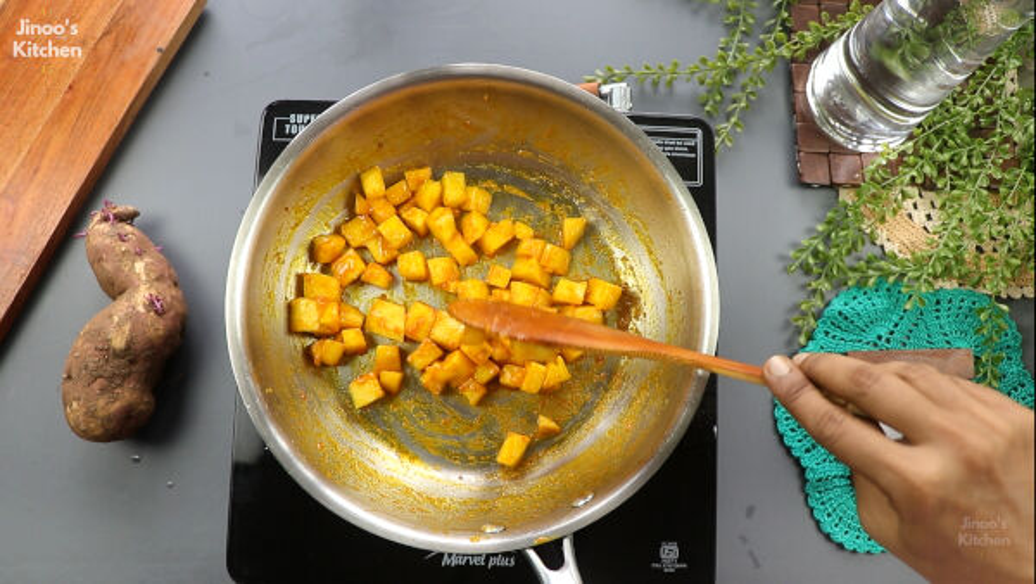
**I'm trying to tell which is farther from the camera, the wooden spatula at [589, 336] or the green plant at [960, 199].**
the green plant

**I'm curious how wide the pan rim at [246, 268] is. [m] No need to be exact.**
0.25 meters

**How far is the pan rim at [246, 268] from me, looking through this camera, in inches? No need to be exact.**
18 inches

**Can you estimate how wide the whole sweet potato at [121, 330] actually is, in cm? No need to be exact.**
5 centimeters

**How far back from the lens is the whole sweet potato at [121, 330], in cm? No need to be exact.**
48 centimeters

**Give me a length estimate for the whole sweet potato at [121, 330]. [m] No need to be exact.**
0.13 meters

